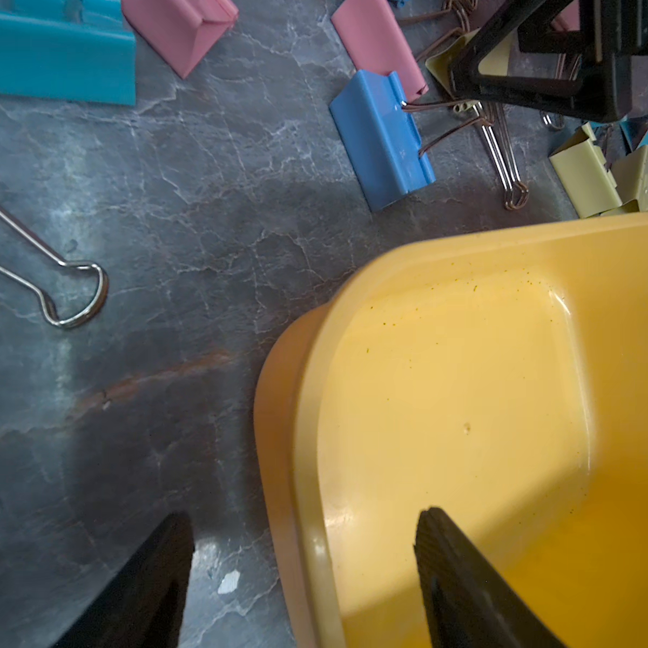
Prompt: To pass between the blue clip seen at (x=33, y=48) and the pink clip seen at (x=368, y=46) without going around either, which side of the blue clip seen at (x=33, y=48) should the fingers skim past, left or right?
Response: Right.

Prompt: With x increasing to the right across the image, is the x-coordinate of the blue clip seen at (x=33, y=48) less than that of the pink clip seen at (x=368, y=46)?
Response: Yes.

